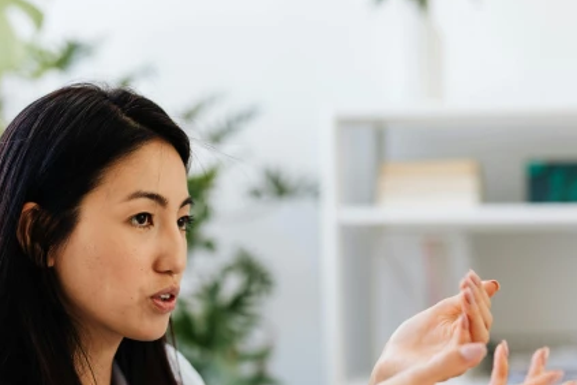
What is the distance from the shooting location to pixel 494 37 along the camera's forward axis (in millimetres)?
2809

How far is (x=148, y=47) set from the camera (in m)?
3.07

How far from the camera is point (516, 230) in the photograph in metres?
2.77

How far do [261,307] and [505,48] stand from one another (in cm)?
91

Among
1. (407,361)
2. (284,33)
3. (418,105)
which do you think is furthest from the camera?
(284,33)

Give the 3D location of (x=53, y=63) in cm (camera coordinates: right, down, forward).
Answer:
(-55, -30, 263)

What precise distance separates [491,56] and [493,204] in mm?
366

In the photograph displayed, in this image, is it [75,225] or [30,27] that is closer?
[75,225]

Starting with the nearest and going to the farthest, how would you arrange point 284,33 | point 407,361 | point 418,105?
1. point 407,361
2. point 418,105
3. point 284,33

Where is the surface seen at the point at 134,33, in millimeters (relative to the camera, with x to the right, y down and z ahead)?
(-418, -430, 3076)

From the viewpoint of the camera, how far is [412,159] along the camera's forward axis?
2862 mm

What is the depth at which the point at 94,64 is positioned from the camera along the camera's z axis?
3076 millimetres

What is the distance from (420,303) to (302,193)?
40 centimetres

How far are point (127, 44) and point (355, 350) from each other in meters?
1.03

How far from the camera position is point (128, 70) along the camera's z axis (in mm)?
3069

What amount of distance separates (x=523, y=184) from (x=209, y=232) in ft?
2.73

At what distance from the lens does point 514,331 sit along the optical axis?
109 inches

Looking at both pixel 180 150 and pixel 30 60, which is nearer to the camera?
pixel 180 150

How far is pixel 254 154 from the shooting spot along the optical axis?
2965 millimetres

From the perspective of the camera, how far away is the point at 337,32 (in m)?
2.93

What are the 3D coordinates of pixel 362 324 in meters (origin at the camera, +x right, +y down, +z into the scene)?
(0.19, 0.34, 2.86)

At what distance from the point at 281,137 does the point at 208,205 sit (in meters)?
0.38

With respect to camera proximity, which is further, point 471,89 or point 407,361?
point 471,89
